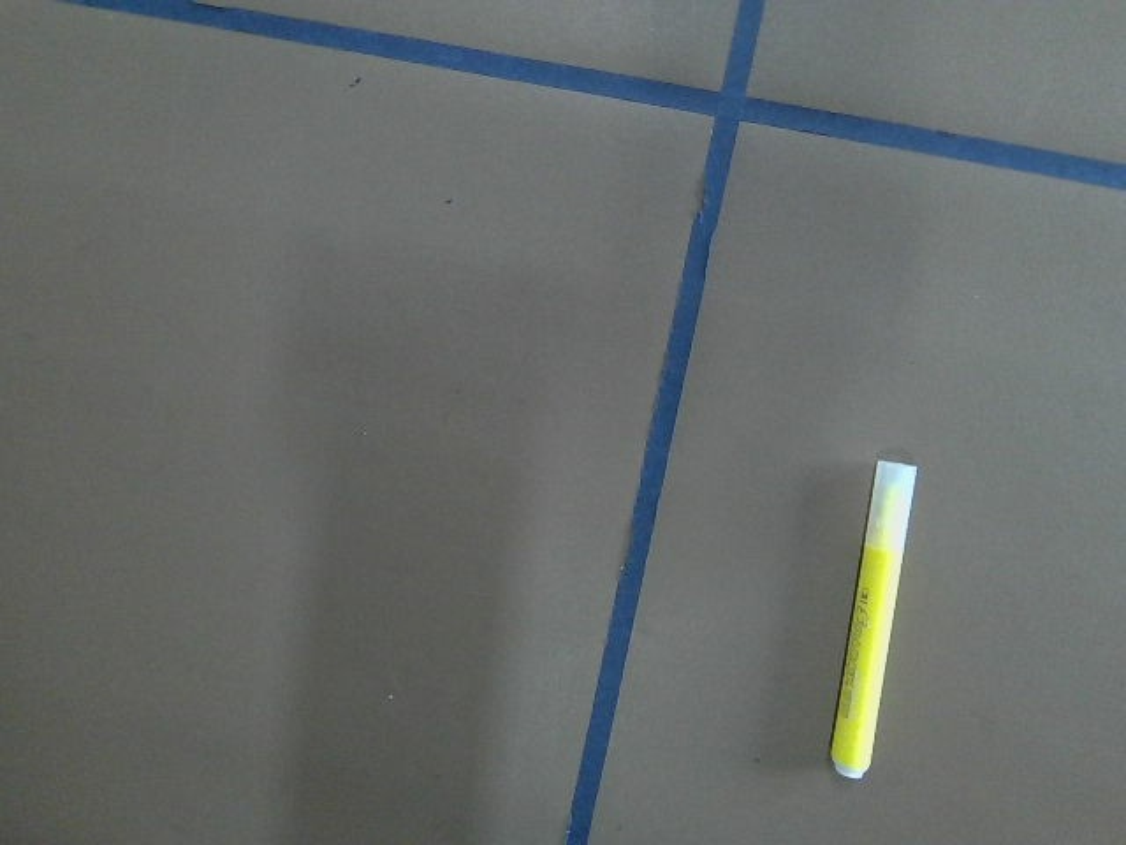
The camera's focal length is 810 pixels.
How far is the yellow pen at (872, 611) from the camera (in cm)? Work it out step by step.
Actual size: about 13.3 cm
Opposite edges: (847, 777), (896, 464)
Apparent size = sqrt((896 - 847)^2 + (777 - 464)^2) = 317 px
Distance = focal length * actual size / apparent size = 810 * 13.3 / 317 = 34.0 cm
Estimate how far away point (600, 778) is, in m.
0.356
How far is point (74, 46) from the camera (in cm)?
35.8
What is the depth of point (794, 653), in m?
0.348
